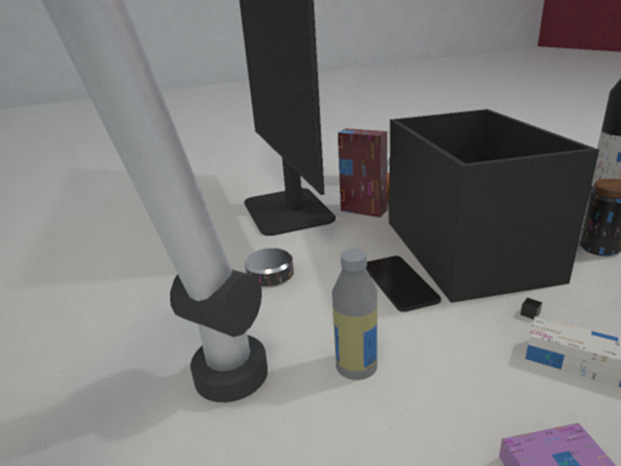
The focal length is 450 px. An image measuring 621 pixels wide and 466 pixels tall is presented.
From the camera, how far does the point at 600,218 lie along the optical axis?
30.06 inches

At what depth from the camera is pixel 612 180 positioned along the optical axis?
775 mm

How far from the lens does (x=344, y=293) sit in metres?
0.52

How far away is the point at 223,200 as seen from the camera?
1.14 meters

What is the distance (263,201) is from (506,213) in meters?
0.60

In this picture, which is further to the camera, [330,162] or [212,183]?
[330,162]

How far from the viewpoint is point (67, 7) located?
1.037 feet

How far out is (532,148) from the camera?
29.80 inches

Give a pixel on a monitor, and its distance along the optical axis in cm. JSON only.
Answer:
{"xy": [286, 110], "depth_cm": 86.8}

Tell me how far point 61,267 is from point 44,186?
0.58 metres

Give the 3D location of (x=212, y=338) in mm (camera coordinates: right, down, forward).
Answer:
(-114, 123, 528)

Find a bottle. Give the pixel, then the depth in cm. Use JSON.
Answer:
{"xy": [355, 317], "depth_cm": 52.5}

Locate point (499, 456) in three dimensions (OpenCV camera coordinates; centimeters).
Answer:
(19.2, 22.7, 46.0)

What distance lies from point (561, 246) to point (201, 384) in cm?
55.5

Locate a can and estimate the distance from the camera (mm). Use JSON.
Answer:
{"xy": [270, 266], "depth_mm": 765}

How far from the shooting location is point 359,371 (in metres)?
0.56

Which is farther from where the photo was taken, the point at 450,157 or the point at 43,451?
the point at 450,157

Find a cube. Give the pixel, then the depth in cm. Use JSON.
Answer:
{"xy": [531, 308], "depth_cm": 64.4}

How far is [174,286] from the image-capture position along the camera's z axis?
1.707ft

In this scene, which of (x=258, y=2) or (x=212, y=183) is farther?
(x=212, y=183)

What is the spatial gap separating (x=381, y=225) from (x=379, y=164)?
0.419 feet
